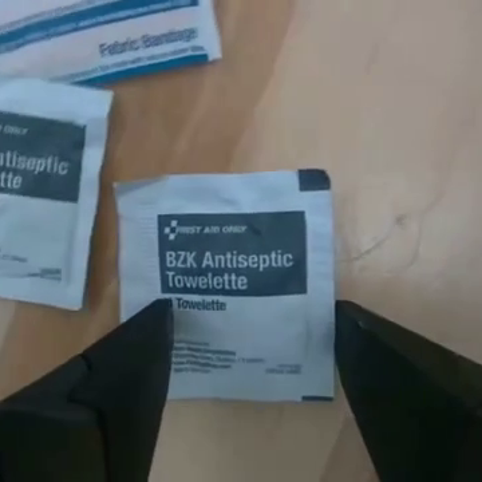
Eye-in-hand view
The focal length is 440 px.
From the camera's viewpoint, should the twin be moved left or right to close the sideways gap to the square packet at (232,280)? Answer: Right
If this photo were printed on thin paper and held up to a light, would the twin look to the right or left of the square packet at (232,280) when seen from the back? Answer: Right
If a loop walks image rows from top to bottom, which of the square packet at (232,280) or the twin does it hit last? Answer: The square packet
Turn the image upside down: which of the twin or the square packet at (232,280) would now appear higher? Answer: The square packet
